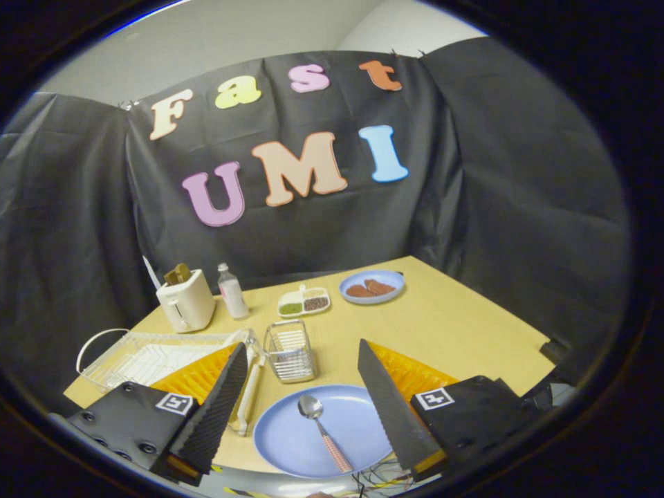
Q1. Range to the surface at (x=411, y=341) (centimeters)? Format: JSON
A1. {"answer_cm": 41.8}

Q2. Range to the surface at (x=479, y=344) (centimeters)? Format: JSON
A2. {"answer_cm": 34.8}

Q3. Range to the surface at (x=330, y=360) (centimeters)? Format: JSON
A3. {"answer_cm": 41.0}

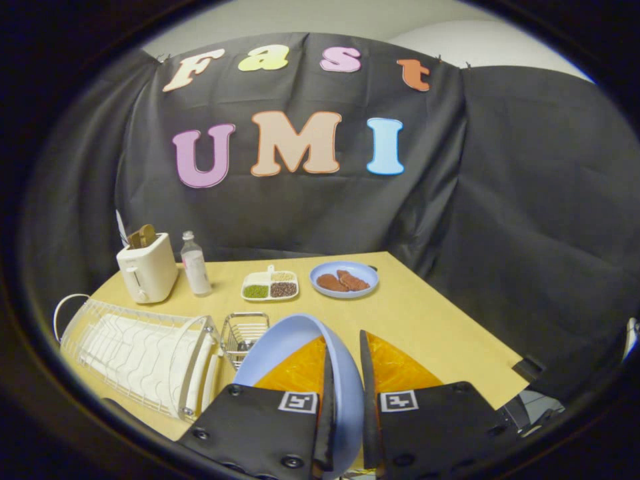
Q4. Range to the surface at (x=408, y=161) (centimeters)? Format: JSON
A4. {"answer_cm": 84.9}

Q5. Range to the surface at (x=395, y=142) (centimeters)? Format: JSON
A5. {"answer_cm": 82.2}

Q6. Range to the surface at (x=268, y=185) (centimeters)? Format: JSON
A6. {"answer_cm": 83.6}

